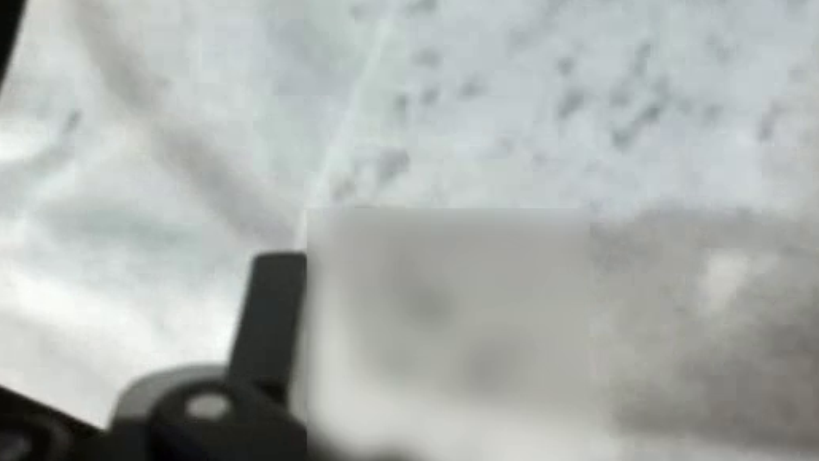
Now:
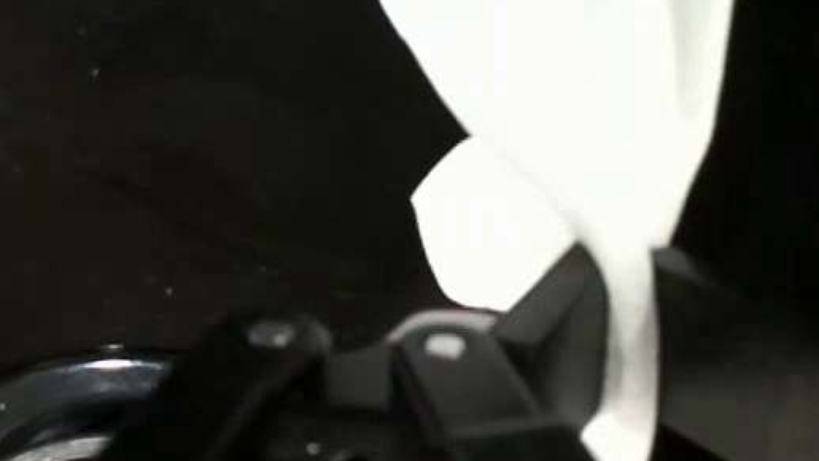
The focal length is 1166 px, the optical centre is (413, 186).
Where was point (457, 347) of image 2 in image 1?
on the gripper
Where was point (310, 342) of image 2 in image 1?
on the gripper
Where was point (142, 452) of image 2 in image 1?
on the gripper
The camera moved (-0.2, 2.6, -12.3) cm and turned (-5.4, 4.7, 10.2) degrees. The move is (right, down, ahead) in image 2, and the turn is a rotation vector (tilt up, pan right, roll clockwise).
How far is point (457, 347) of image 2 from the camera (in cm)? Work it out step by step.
Match in image 1: it moves with the camera, so can't triangulate
Depth ≈ 12.3 cm
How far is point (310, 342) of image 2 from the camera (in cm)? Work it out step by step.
Match in image 1: it moves with the camera, so can't triangulate
Depth ≈ 12.5 cm
